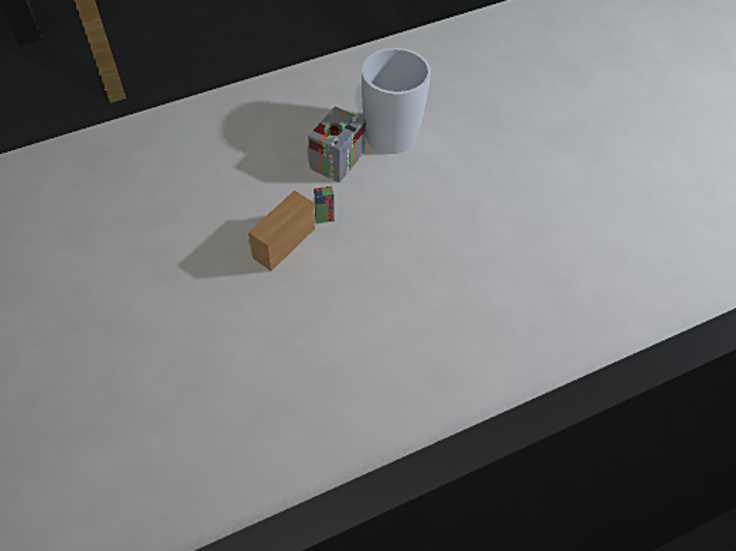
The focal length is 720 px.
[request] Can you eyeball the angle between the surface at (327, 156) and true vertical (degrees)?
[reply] 0
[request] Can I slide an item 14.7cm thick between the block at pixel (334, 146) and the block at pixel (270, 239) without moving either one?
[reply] No.
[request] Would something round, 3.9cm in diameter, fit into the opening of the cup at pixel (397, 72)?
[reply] Yes.
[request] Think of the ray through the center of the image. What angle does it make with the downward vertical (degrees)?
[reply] 34
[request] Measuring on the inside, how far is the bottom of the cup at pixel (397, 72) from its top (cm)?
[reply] 11.1
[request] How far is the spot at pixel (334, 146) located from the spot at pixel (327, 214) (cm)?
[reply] 8.5
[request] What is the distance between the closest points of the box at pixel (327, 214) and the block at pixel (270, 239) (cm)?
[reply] 0.8
